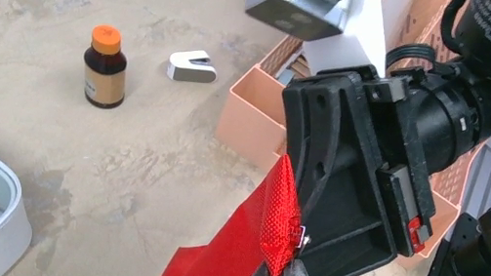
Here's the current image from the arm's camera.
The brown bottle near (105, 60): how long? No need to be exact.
10 centimetres
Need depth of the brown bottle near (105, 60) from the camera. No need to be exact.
47 centimetres
